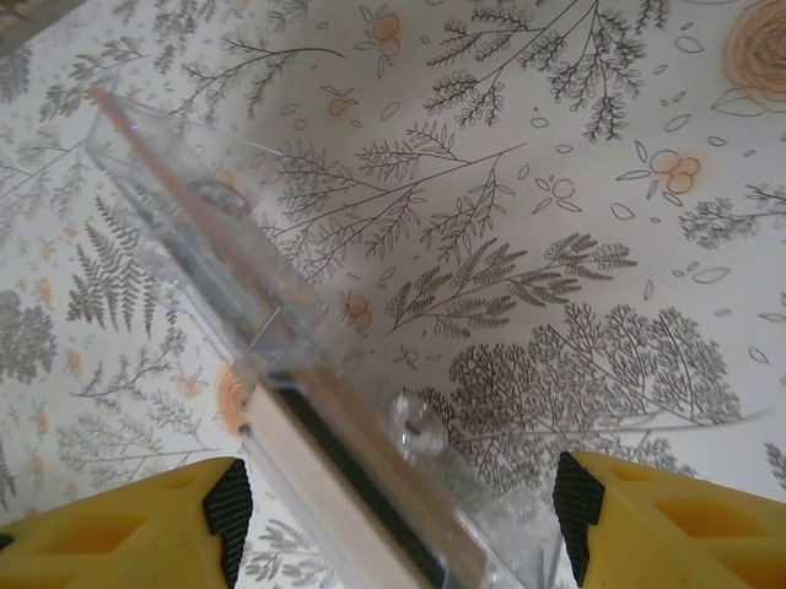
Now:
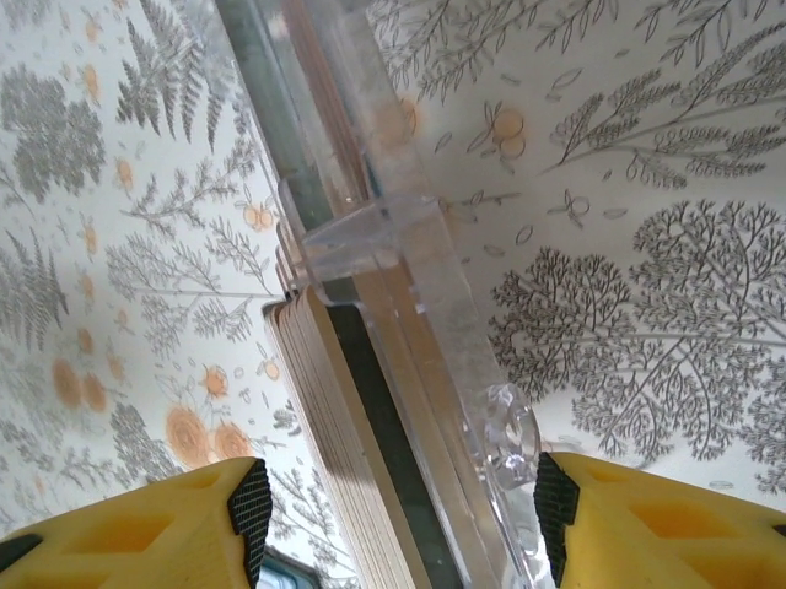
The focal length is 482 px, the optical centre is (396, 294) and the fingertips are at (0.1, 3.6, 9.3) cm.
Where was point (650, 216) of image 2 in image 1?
[454, 357]
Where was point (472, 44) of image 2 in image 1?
[326, 255]
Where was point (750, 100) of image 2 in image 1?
[491, 281]
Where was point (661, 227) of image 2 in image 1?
[462, 364]
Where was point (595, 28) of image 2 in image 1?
[397, 243]
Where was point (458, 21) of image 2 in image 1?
[316, 241]
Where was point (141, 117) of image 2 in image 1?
[89, 316]
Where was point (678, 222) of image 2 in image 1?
[471, 359]
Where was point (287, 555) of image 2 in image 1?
out of view
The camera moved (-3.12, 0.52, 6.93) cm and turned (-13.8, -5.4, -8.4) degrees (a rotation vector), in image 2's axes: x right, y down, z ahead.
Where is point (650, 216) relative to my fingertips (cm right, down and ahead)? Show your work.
Match in image 1: (454, 357)
Lens distortion: small
Without the rotation = (454, 357) rotated by (13.8, 5.4, 8.4) degrees = (499, 252)
Disparity in x = 499 − 650 = -151 px
Pixels from centre = 499 − 396 = 103 px
Depth = (focal length × move right − pixels from centre × move ahead) ÷ disparity = (482 × (-3.12) − 103 × 6.93) ÷ (-151) = (-1503.84 − 713.79) ÷ (-151) = -2217.63 ÷ (-151) = 14.7 cm
Right of the camera = (x − centre x) × depth ÷ focal length = (650 − 396) × 14.7 ÷ 482 = 7.7 cm
Down from the camera = (y − centre y) × depth ÷ focal length = (216 − 294) × 14.7 ÷ 482 = -2.4 cm
From the fingertips = (right, down, depth) − fingertips = (7.7, -2.4, 14.7) − (0.1, 3.6, 9.3) = (7.6, -6.0, 5.4) cm
Between the fingers? no
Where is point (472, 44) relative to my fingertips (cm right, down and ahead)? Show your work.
Match in image 1: (326, 255)
Lens distortion: small
Without the rotation = (326, 255) rotated by (13.8, 5.4, 8.4) degrees = (385, 128)
Disparity in x = 385 − 472 = -87 px
Pixels from centre = 385 − 396 = -11 px
Depth = (focal length × move right − pixels from centre × move ahead) ÷ disparity = (482 × (-3.12) − (-11) × 6.93) ÷ (-87) = (-1503.84 − (-76.23)) ÷ (-87) = -1427.61 ÷ (-87) = 16.4 cm
Right of the camera = (x − centre x) × depth ÷ focal length = (472 − 396) × 16.4 ÷ 482 = 2.6 cm
Down from the camera = (y − centre y) × depth ÷ focal length = (44 − 294) × 16.4 ÷ 482 = -8.5 cm
From the fingertips = (right, down, depth) − fingertips = (2.6, -8.5, 16.4) − (0.1, 3.6, 9.3) = (2.5, -12.1, 7.1) cm
Between the fingers? no
